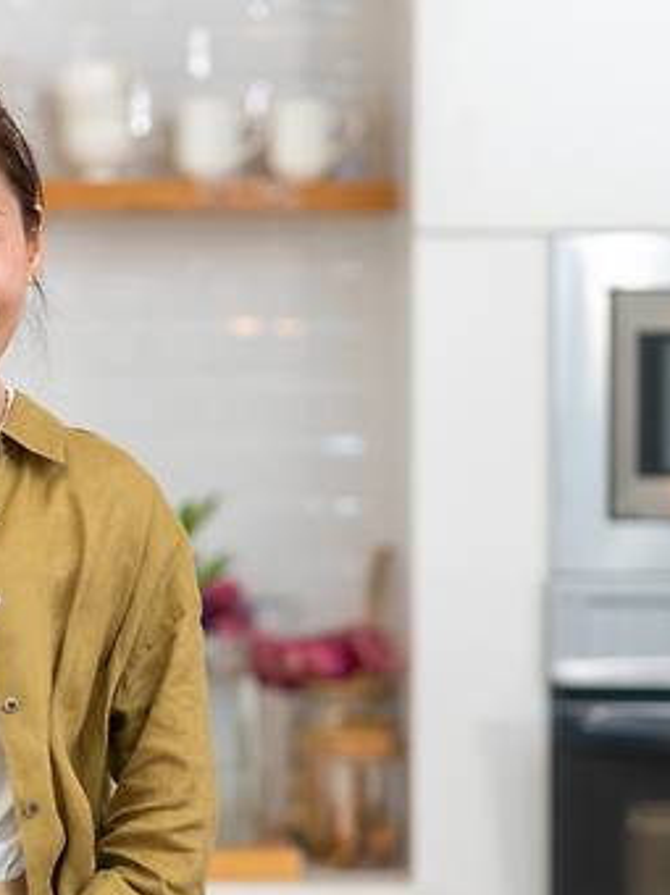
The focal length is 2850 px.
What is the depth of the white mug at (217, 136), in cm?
477.0
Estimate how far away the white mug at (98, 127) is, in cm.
476.6
